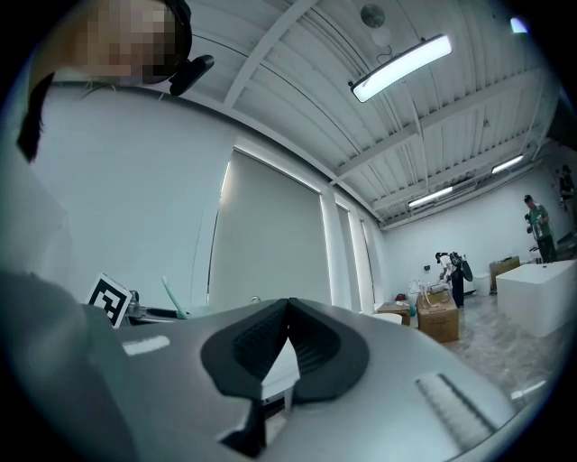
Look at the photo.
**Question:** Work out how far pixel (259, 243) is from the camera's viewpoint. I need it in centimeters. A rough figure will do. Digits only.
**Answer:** 126

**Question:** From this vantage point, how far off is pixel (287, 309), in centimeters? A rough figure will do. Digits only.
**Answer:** 10

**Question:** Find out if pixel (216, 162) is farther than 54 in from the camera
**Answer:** nope

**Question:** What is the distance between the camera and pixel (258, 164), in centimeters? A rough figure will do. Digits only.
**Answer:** 156

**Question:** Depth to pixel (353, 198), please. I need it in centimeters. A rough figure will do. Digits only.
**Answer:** 300

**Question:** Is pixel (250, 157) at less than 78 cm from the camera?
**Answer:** nope

